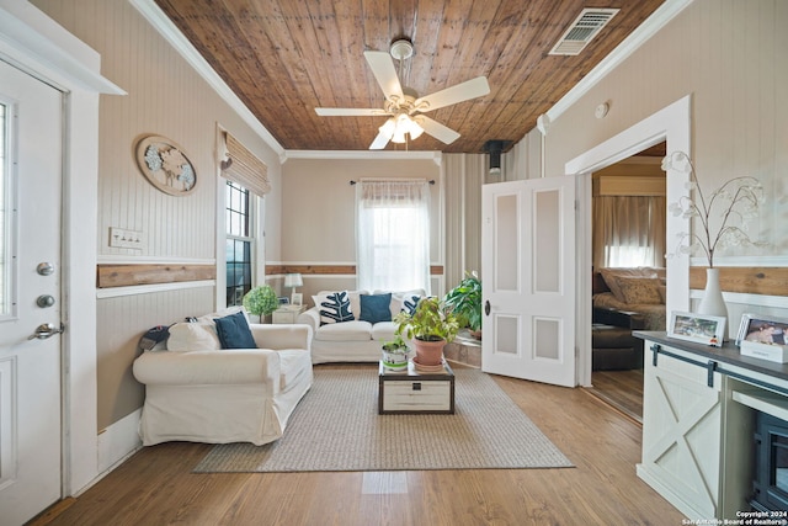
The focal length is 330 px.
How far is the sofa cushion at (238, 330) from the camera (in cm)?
253.5
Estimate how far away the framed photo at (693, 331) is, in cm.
157.7
